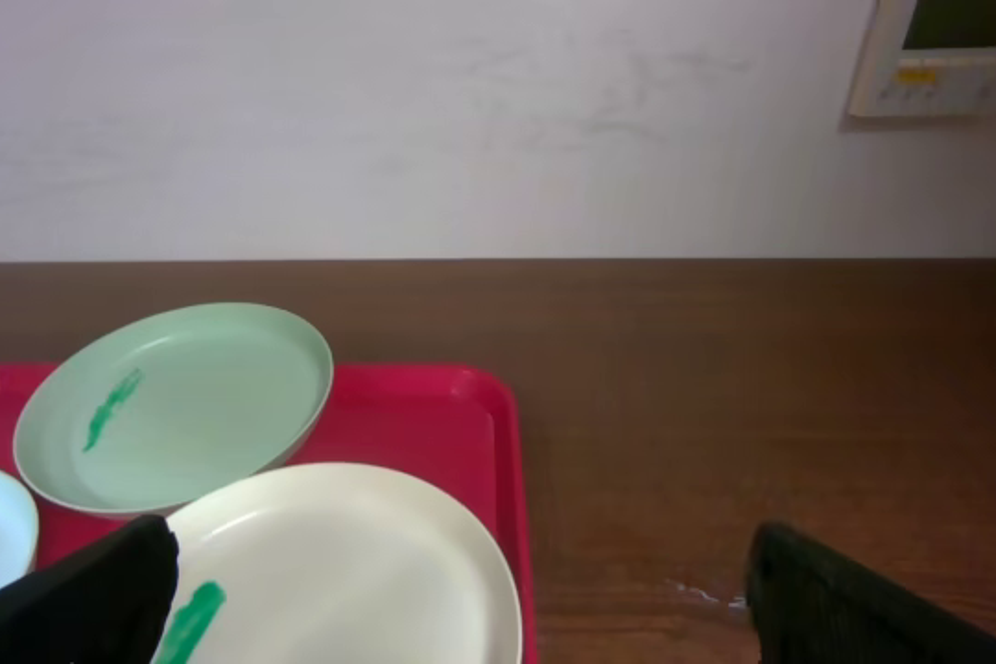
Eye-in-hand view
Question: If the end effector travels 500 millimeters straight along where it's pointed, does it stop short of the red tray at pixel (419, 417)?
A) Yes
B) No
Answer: B

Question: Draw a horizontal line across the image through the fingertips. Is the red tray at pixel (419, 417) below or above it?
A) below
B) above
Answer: B

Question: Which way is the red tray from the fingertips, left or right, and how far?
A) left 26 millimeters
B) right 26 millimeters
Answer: A

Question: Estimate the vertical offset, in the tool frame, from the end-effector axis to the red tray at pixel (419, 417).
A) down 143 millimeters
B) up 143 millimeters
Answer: A

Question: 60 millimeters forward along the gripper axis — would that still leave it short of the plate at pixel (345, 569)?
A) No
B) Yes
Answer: B

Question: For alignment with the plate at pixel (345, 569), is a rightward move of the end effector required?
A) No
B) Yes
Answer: A

